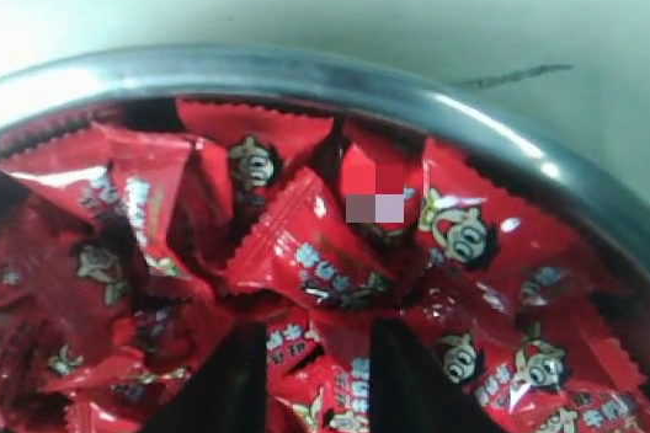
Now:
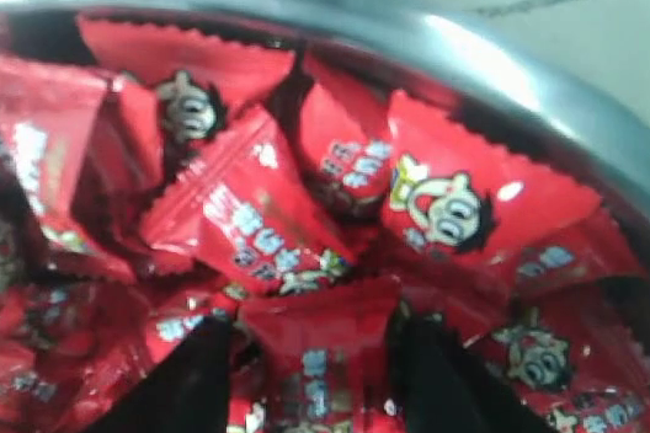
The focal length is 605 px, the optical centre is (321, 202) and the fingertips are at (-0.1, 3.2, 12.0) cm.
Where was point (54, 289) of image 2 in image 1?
[158, 310]
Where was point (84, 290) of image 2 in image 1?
[180, 309]
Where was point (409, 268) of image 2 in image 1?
[434, 284]
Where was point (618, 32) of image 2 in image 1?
[596, 97]
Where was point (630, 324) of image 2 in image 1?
[618, 334]
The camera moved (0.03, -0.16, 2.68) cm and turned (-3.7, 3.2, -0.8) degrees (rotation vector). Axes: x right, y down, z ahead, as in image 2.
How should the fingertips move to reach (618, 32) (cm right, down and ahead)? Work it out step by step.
In image 1: (596, 97)
Lens distortion: small
With the camera's turn undone = (596, 97) rotated by (3.7, -3.2, 0.8) degrees = (561, 63)
Parallax in x = 561 - 618 = -57 px
Pixels from centre = 561 - 321 = 240 px
Depth = (focal length * move right - pixels from centre * move ahead) / parallax = (605 * 0.03 - 240 * 2.68) / (-57) = (18.15 - 643.2) / (-57) = -625.05 / (-57) = 11.0 cm
Right of the camera = (x - centre x) * depth / focal length = (618 - 321) * 11.0 / 605 = 5.4 cm
Down from the camera = (y - centre y) * depth / focal length = (32 - 202) * 11.0 / 605 = -3.1 cm
From the fingertips = (right, down, depth) - fingertips = (5.4, -3.1, 11.0) - (-0.1, 3.2, 12.0) = (5.5, -6.3, -1.0) cm
Between the fingers? no
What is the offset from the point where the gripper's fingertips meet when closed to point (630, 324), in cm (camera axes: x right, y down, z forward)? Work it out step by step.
In image 1: (618, 334)
Lens distortion: small
With the camera's turn undone = (618, 334) rotated by (3.7, -3.2, 0.8) degrees = (572, 295)
Parallax in x = 572 - 630 = -58 px
Pixels from centre = 572 - 321 = 251 px
Depth = (focal length * move right - pixels from centre * move ahead) / parallax = (605 * 0.03 - 251 * 2.68) / (-58) = (18.15 - 672.68) / (-58) = -654.53 / (-58) = 11.3 cm
Right of the camera = (x - centre x) * depth / focal length = (630 - 321) * 11.3 / 605 = 5.8 cm
Down from the camera = (y - centre y) * depth / focal length = (324 - 202) * 11.3 / 605 = 2.3 cm
From the fingertips = (right, down, depth) - fingertips = (5.8, 2.3, 11.3) - (-0.1, 3.2, 12.0) = (5.9, -0.9, -0.7) cm
Between the fingers? no
